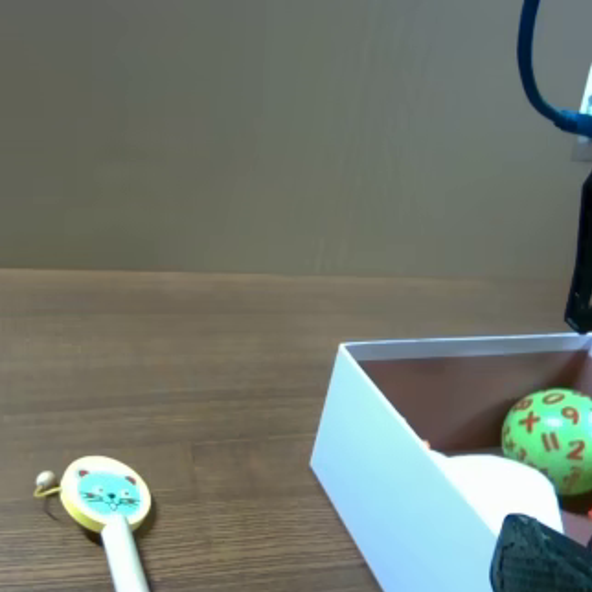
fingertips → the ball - 0.335 meters
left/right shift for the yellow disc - left 0.057 meters
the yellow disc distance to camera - 0.323 meters
